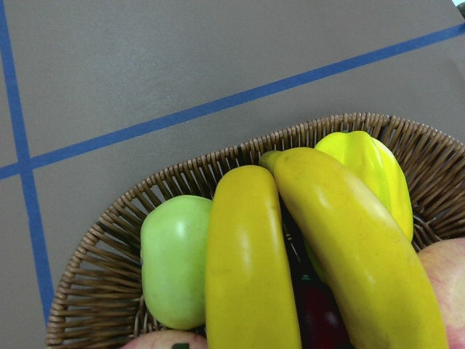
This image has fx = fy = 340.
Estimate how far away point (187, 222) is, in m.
0.18
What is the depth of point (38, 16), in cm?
30.3
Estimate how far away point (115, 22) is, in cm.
30.1
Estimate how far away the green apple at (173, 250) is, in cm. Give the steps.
Physical size ≈ 7.2 cm
Opposite edges: (169, 327), (177, 196)
Apparent size = sqrt((177 - 169)^2 + (327 - 196)^2) = 131 px
Distance = focal length * physical size / apparent size = 340 * 7.2 / 131 = 18.7 cm
